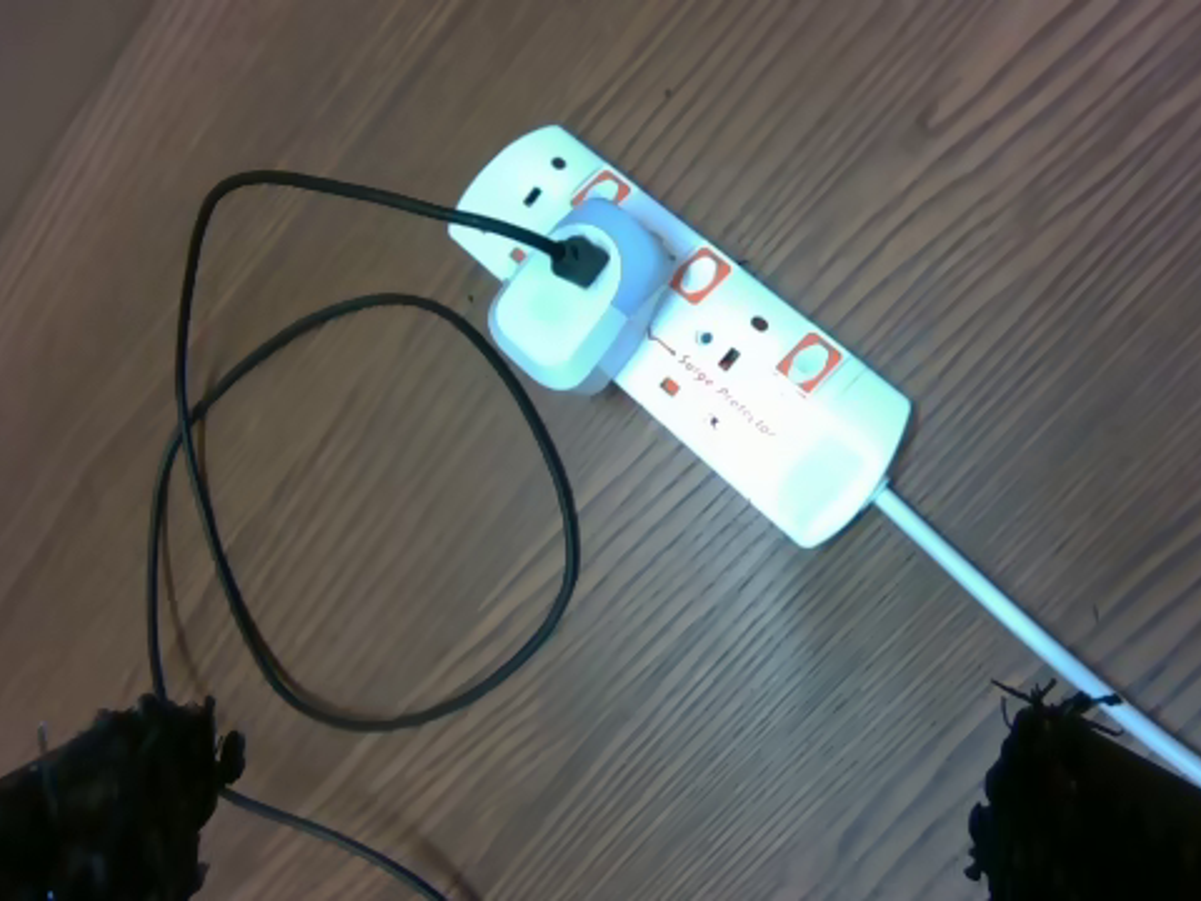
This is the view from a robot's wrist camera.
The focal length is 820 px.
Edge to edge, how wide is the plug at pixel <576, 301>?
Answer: about 0.068 m
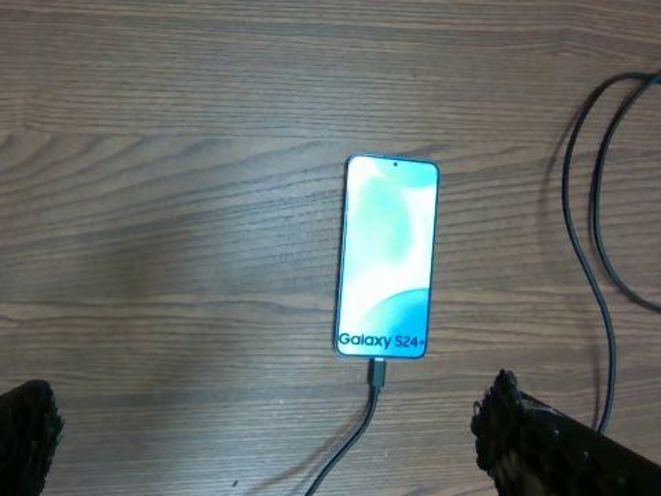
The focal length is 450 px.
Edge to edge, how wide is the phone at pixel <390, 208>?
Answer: about 0.075 m
